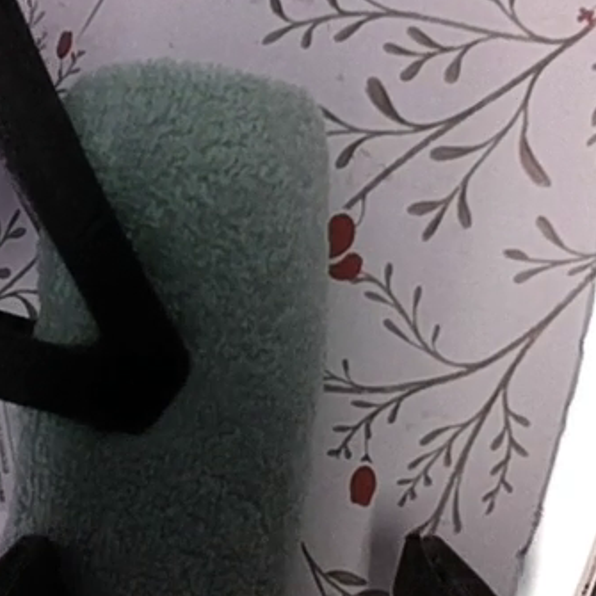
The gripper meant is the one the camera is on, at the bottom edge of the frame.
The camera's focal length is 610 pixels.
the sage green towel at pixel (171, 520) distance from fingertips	0.5 inches
